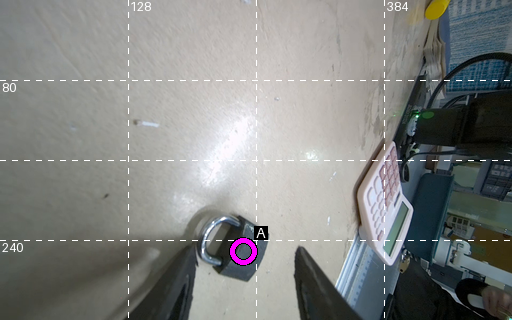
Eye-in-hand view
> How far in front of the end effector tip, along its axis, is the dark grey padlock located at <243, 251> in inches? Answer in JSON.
{"result_in": 0.5}
